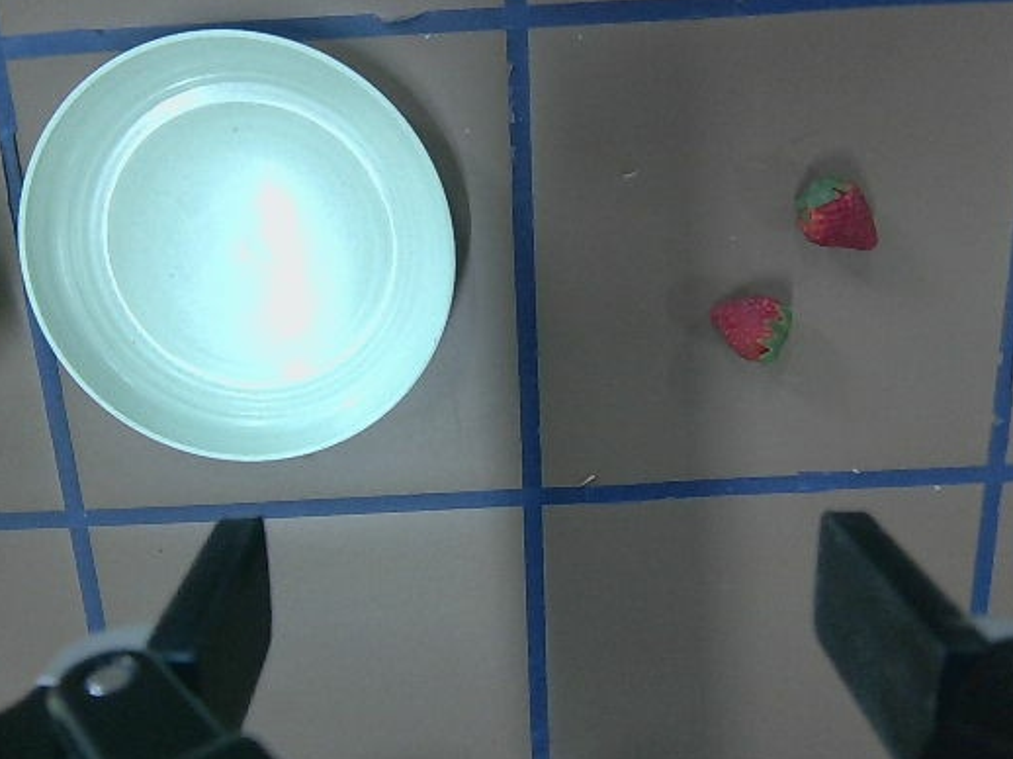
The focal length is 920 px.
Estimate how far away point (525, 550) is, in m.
0.48
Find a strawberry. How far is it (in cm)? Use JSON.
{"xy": [836, 216], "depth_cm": 40.7}
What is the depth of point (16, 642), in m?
0.50
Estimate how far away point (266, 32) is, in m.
0.41
